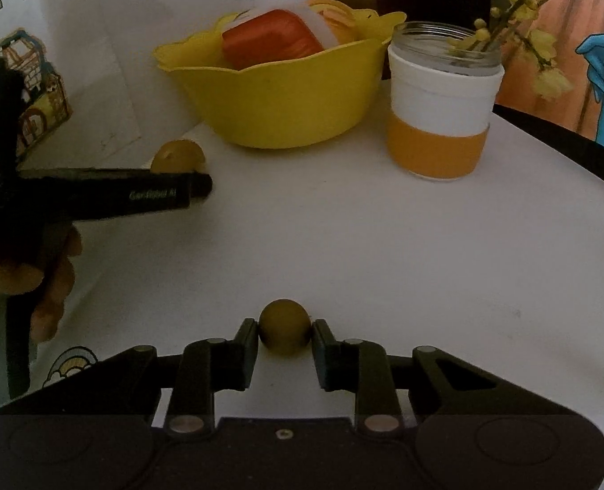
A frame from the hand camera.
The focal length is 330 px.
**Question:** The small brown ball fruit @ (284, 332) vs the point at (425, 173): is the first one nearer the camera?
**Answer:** yes

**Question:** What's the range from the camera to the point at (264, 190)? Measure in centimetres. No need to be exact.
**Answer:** about 25 cm

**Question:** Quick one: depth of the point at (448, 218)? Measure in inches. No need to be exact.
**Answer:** about 8 in

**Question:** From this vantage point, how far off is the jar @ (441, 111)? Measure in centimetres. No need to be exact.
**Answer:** about 19 cm

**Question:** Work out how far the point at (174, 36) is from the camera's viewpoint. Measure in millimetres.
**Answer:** about 270 mm

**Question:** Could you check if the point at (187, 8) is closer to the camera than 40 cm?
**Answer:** yes

